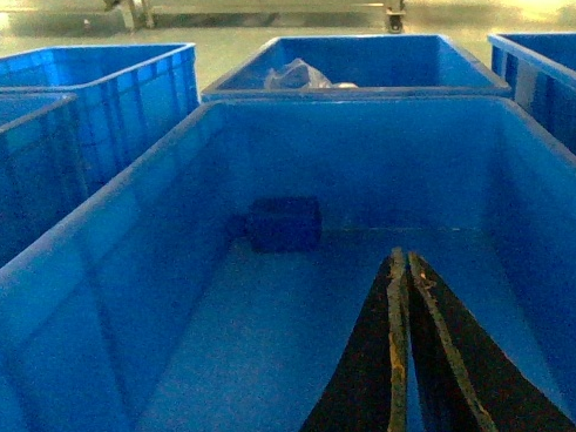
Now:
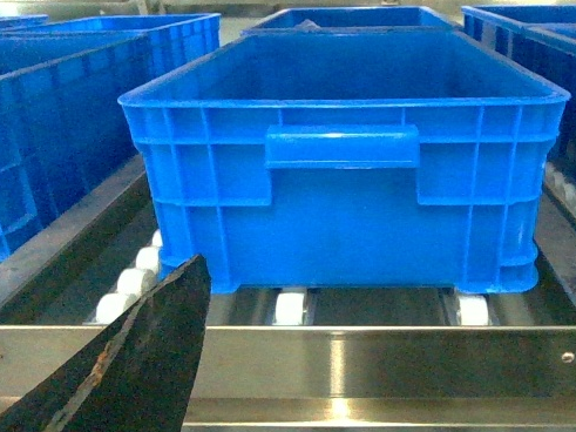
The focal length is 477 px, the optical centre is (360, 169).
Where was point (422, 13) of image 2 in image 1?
[442, 46]
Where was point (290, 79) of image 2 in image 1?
[271, 160]
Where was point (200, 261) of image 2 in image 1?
on the gripper
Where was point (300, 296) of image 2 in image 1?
out of view
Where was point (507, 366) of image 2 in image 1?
out of view
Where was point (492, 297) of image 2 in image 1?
out of view
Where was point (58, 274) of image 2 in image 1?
out of view
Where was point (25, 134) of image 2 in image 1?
out of view
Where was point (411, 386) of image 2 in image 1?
out of view
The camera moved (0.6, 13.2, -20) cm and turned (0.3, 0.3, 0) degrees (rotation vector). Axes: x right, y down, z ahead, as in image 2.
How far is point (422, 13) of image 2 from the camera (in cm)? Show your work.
Same point in image 1: (442, 46)
Lens distortion: small
Without the rotation = (442, 46) rotated by (-0.3, -0.3, 0) degrees = (439, 49)
Shift in y = 49 - 13 = 36 px
Pixels from centre = 49 - 169 = -120 px
Depth = (focal length * move down - pixels from centre * move ahead) / shift = (477 * 13.2 - (-120) * (-20)) / 36 = (6296.4 - 2400) / 36 = 3896.4 / 36 = 108.2 cm
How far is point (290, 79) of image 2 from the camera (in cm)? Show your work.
Same point in image 1: (271, 160)
Lens distortion: small
Without the rotation = (271, 160) rotated by (-0.3, -0.3, 0) degrees = (268, 162)
Shift in y = 162 - 79 = 83 px
Pixels from centre = 162 - 169 = -7 px
Depth = (focal length * move down - pixels from centre * move ahead) / shift = (477 * 13.2 - (-7) * (-20)) / 83 = (6296.4 - 140) / 83 = 6156.4 / 83 = 74.2 cm
